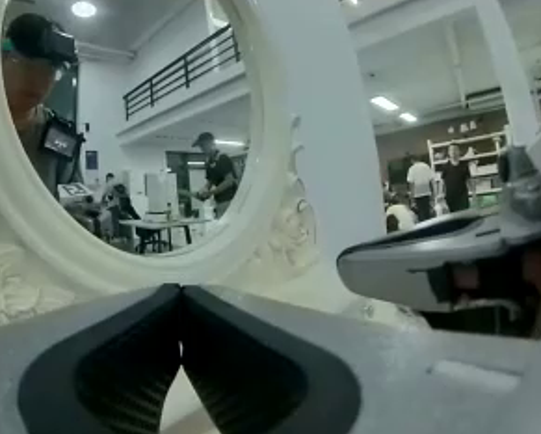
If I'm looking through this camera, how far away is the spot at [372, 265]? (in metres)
0.171 metres
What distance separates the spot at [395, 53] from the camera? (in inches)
128.0 inches
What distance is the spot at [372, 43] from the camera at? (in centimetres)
288.6 centimetres
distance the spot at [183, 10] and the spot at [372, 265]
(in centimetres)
49.7 centimetres
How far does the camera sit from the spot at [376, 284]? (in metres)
0.171 metres
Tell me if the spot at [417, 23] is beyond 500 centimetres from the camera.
no
